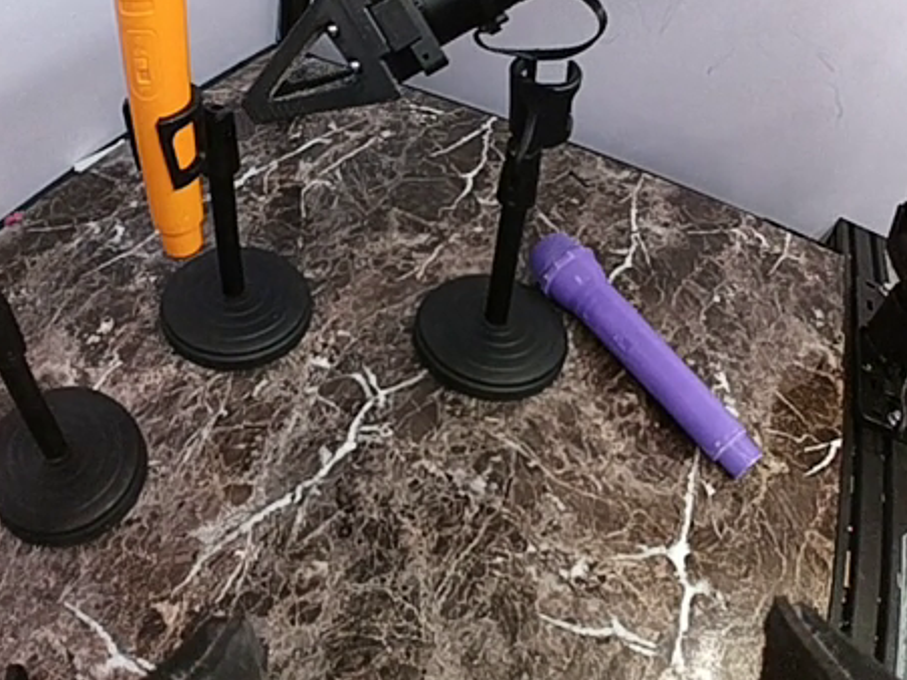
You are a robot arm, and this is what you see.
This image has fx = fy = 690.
which direction should the gripper slide sideways so it gets farther from the stand at (487,330)?
right
With fingertips that can travel 20 centimeters in a straight line, would the gripper manage to reach the purple microphone? Yes or no?
no
